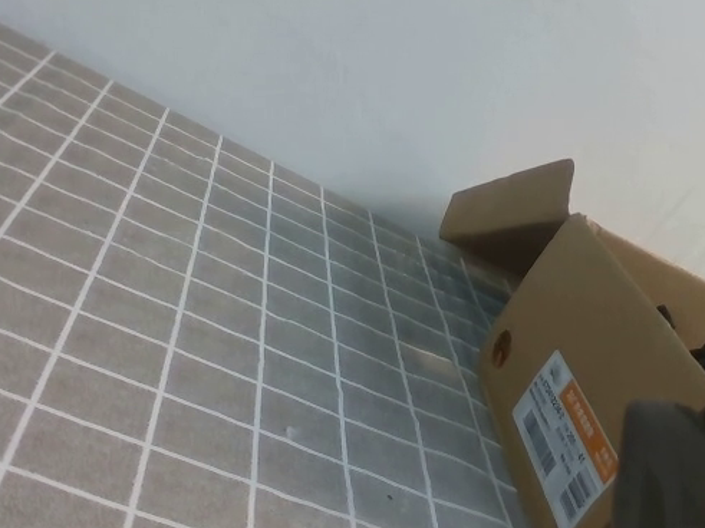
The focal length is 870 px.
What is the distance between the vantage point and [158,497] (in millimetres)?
353

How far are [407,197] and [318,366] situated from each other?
321 millimetres

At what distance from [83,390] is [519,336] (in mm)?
294

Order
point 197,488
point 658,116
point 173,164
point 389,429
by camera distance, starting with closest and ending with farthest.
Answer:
point 197,488 → point 389,429 → point 173,164 → point 658,116

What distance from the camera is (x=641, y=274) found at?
582 mm

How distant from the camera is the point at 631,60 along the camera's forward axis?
2.417 ft

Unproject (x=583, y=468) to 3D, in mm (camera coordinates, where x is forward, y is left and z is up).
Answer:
(436, -116, -103)

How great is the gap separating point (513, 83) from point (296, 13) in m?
0.191

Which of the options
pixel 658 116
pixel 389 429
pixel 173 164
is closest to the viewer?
pixel 389 429

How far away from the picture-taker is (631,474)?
4.09 inches

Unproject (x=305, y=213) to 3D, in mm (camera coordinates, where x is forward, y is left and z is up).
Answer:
(711, 39, 42)

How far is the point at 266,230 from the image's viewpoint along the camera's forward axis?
0.641 metres

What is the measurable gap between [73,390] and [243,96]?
1.343 feet

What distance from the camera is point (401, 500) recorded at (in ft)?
1.414

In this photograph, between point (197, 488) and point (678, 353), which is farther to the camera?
point (678, 353)

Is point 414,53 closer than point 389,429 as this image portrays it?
No

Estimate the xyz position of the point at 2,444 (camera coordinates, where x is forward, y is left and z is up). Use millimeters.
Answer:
(338, 135, -70)

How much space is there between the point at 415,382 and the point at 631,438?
0.444 metres

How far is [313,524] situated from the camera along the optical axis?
1.258ft

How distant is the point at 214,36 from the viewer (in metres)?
0.716

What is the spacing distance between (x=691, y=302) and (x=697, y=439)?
21.05 inches

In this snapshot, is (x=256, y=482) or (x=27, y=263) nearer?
(x=256, y=482)

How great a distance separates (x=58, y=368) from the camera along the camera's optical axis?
393mm
